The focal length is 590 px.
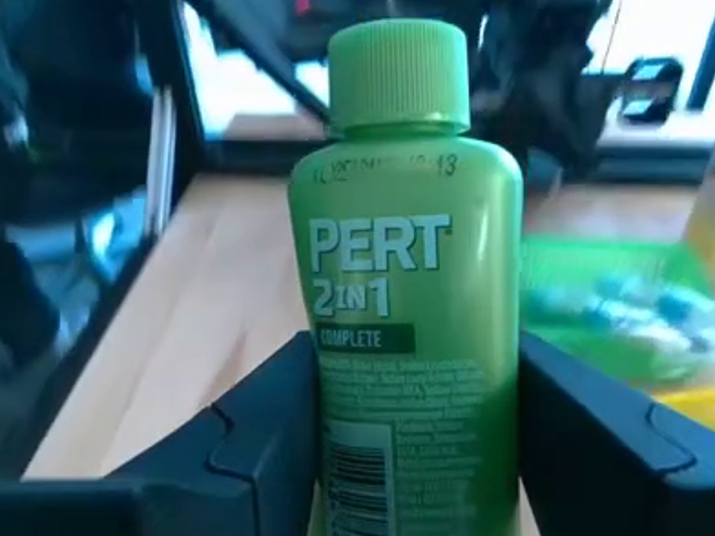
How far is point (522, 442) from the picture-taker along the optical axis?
0.094 meters

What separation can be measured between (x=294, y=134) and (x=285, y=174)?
0.214 ft

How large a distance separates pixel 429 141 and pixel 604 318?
388 mm

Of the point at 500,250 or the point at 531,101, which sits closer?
the point at 500,250

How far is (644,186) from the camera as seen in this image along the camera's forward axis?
666 mm

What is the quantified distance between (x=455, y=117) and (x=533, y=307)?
0.399 meters

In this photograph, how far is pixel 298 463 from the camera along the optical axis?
0.080 meters

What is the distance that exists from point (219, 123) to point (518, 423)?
2.212 feet

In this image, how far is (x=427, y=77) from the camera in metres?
0.086

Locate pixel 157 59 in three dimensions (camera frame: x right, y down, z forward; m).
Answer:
(-0.212, -0.222, 0.625)

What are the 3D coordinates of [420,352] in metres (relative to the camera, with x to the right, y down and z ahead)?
(0.009, 0.012, 0.087)

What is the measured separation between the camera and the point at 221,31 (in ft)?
1.998

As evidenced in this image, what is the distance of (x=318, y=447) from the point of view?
9.4 cm

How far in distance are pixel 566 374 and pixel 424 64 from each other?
0.162 ft

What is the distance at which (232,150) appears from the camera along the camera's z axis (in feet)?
2.378

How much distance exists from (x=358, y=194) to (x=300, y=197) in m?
0.010

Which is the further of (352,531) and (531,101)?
(531,101)

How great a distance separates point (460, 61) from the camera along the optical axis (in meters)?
0.090

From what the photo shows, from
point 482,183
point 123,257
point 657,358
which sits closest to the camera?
point 482,183

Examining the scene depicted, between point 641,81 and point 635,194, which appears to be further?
point 635,194

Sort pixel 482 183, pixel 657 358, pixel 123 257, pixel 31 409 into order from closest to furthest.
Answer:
pixel 482 183 < pixel 657 358 < pixel 31 409 < pixel 123 257

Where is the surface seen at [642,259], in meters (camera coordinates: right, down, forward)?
(0.236, -0.007, 0.486)

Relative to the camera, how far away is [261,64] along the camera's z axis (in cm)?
62.3
